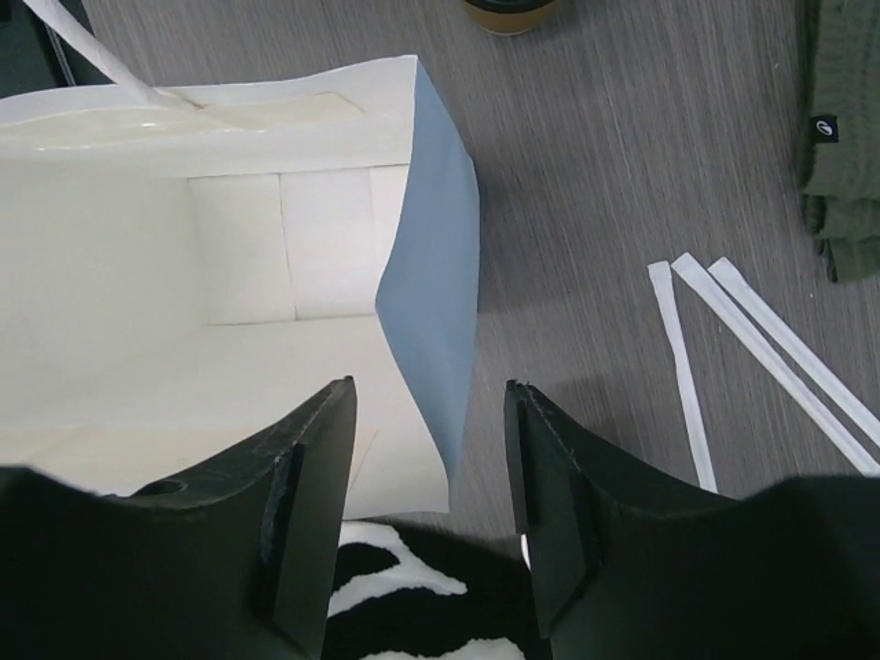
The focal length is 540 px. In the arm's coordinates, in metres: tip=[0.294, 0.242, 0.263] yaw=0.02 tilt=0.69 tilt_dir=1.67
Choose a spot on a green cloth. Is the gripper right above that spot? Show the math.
Green cloth: pixel (839, 171)
Where the gripper would land: (460, 290)
Offset right in the picture ≈ 0.219 m
Offset up in the picture ≈ 0.081 m
Picture right, in the arm's axes = (cos(yaw), sin(yaw)) = (cos(0.02), sin(0.02)) = (1.000, 0.020)
Picture up, in the arm's axes = (-sin(yaw), cos(yaw)) = (-0.020, 1.000)
Move = offset right × picture right + offset up × picture up = 0.219 × (1.000, 0.020) + 0.081 × (-0.020, 1.000) = (0.217, 0.085) m
Goal = tip + move = (0.294, 0.242) + (0.217, 0.085) = (0.511, 0.327) m
Distance to move = √(0.217² + 0.085²) = 0.233 m
Lined up (within 0.02 m)? 0.233 ≥ 0.02, so no
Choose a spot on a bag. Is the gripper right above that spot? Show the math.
Bag: pixel (222, 248)
Where the gripper would land: (460, 290)
Offset right in the picture ≈ -0.177 m
Offset up in the picture ≈ 0.029 m
Picture right, in the arm's axes = (cos(yaw), sin(yaw)) = (cos(0.02), sin(0.02)) = (1.000, 0.020)
Picture up, in the arm's axes = (-sin(yaw), cos(yaw)) = (-0.020, 1.000)
Move = offset right × picture right + offset up × picture up = -0.177 × (1.000, 0.020) + 0.029 × (-0.020, 1.000) = (-0.178, 0.025) m
Goal = tip + move = (0.294, 0.242) + (-0.178, 0.025) = (0.116, 0.267) m
Distance to move = √((-0.178)² + 0.025²) = 0.180 m
Lined up (within 0.02 m)? 0.180 ≥ 0.02, so no
